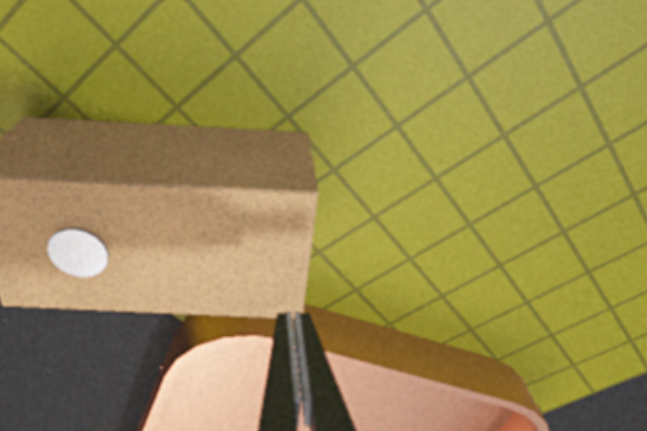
Ignoring sideways offset, the tray at [396, 421] is ahead of the fingertips along the gripper's axis by 0.12 m.
The planar move that aligns the end effector with the tray at [396, 421] is 0.08 m to the right and 0.18 m down.
The hand-frame displacement from the fingertips to the box at [149, 215] is 0.05 m to the left, 0.01 m up and 0.04 m forward.
For alignment with the coin at [78, 252], the direction of travel is left.
